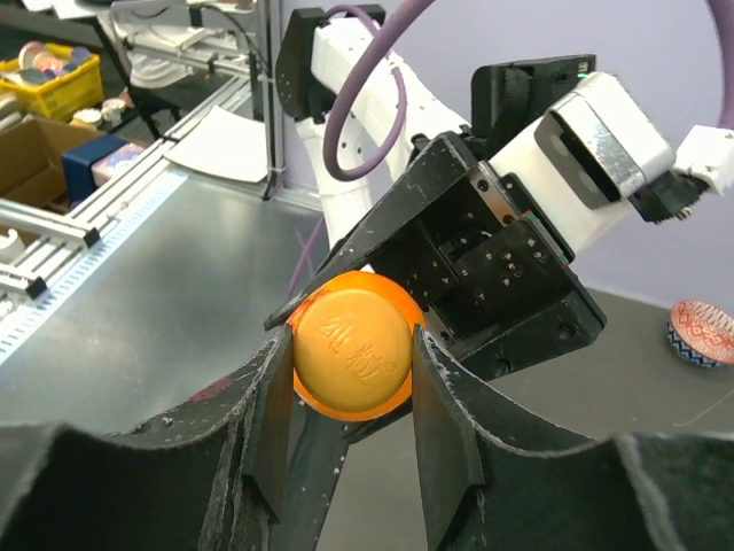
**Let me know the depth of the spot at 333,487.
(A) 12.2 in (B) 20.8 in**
B

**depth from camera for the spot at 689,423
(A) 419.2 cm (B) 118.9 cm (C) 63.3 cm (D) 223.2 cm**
C

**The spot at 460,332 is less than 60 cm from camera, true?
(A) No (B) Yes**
B

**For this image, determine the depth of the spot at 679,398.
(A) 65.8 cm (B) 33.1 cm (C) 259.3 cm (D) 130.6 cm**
A

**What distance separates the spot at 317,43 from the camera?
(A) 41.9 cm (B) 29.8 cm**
A

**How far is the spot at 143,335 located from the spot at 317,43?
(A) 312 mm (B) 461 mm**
B

